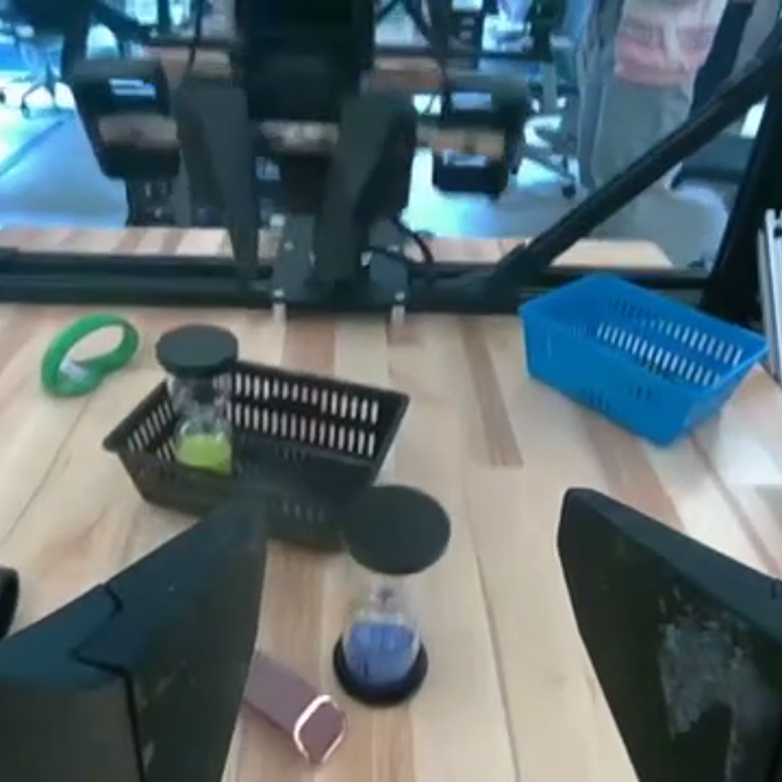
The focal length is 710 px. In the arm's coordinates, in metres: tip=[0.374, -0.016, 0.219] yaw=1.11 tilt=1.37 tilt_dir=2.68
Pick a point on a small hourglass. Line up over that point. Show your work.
Small hourglass: pixel (392, 518)
Going straight down, the gripper lands: below the picture
Error right in the picture ≈ 0.006 m
Error up in the picture ≈ 0.144 m
Picture right, in the arm's axes = (cos(yaw), sin(yaw)) = (cos(1.11), sin(1.11)) = (0.445, 0.896)
Picture up, in the arm's axes = (-sin(yaw), cos(yaw)) = (-0.896, 0.445)
Move = error right * picture right + error up * picture up = 0.006 * (0.445, 0.896) + 0.144 * (-0.896, 0.445) = (-0.126, 0.069) m
Target = tip + move = (0.374, -0.016) + (-0.126, 0.069) = (0.248, 0.053) m
Distance to move = sqrt((-0.126)^2 + 0.069^2) = 0.144 m
Lined up before the move (within 0.02 m)? 0.144 >= 0.02, so no
